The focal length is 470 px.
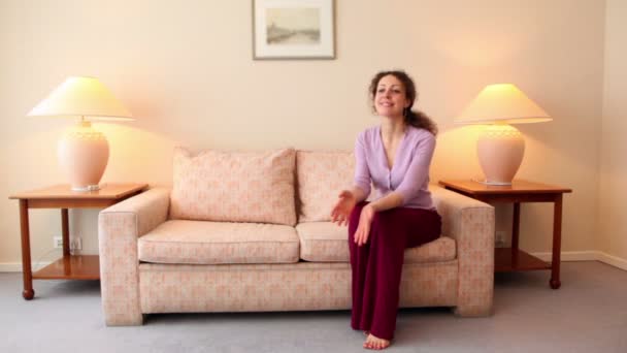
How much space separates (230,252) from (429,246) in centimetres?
92

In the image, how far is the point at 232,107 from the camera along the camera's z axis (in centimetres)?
299

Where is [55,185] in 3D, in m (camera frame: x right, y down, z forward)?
(-1.61, 0.05, 2.92)

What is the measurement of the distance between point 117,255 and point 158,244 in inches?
7.7

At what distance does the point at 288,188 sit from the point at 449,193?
0.91 meters

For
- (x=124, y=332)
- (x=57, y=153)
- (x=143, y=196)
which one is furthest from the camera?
(x=57, y=153)

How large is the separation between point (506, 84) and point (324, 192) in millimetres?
1344

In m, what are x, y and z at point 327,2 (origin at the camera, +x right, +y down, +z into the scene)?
(0.09, -1.10, 2.96)

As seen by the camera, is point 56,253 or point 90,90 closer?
point 90,90

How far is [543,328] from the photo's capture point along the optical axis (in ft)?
7.00

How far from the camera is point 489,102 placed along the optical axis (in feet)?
9.02

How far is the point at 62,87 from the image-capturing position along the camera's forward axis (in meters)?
2.59

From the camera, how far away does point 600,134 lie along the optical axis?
3188 millimetres

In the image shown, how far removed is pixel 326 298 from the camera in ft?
7.23

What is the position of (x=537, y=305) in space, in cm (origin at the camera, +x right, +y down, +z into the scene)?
(117, 67, 244)

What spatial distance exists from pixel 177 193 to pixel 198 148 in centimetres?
45

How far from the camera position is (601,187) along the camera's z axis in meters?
3.21

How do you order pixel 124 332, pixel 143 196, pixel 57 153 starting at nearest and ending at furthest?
pixel 124 332 → pixel 143 196 → pixel 57 153

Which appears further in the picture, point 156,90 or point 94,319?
point 156,90

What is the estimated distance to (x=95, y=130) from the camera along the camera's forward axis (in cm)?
268

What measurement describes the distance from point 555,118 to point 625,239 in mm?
905

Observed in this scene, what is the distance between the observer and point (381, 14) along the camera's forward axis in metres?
3.00

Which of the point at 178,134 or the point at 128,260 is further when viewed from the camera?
the point at 178,134
